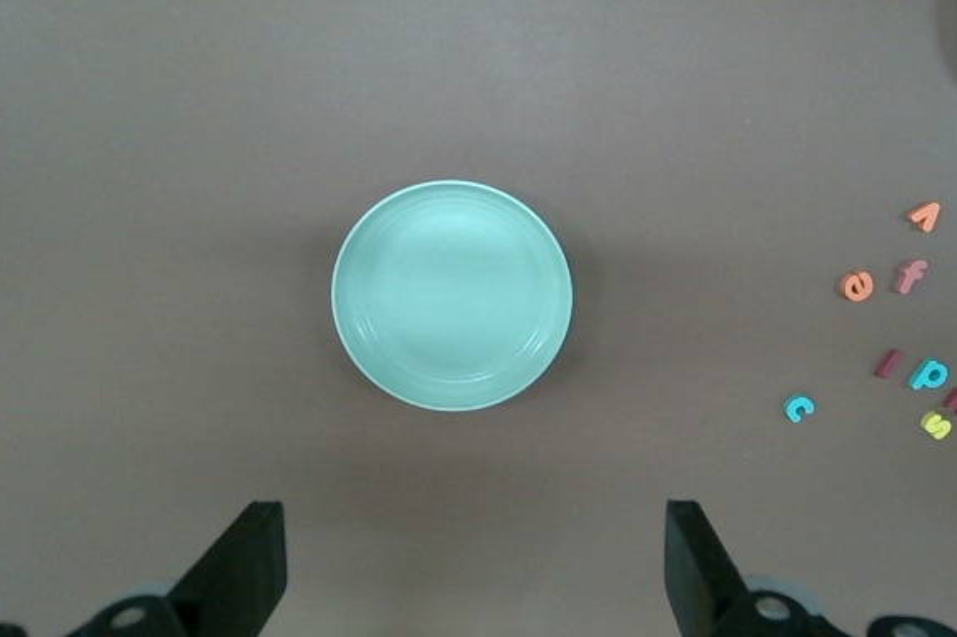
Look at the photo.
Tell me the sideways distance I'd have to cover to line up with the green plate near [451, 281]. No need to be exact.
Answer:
46 millimetres to the left
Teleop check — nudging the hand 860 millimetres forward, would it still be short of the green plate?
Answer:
no
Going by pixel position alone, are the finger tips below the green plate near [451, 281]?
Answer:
yes
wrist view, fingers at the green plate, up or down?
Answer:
up
